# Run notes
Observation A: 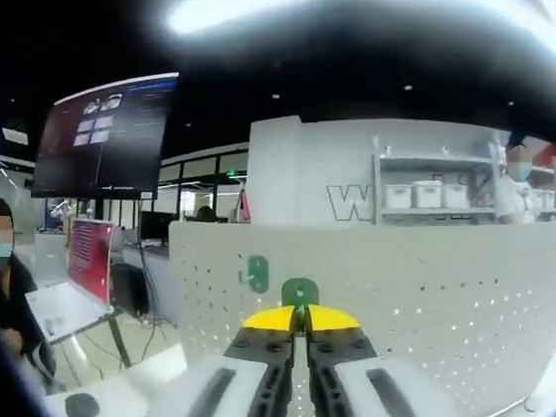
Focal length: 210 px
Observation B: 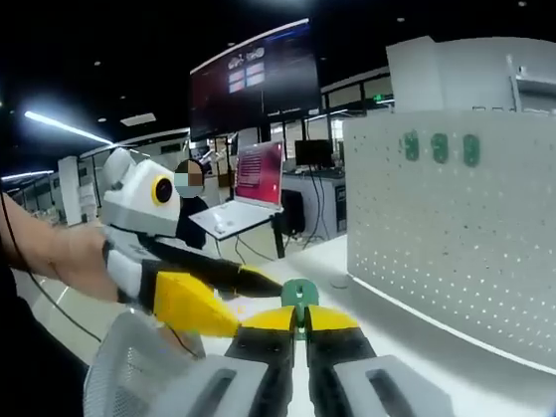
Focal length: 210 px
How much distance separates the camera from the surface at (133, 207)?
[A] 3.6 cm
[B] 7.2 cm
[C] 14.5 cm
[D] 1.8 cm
C
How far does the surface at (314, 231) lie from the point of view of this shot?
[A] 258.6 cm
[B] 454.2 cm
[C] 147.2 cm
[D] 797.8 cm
A
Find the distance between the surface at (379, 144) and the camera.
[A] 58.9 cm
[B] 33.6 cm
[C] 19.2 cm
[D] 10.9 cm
B
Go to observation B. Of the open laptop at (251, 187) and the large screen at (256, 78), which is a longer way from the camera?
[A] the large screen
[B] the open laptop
B
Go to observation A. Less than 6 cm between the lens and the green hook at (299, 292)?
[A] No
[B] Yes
A
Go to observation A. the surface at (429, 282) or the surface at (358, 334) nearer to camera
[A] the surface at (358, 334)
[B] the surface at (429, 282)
A
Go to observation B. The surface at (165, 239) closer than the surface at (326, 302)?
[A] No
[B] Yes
B
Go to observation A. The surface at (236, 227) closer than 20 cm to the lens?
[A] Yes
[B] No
B
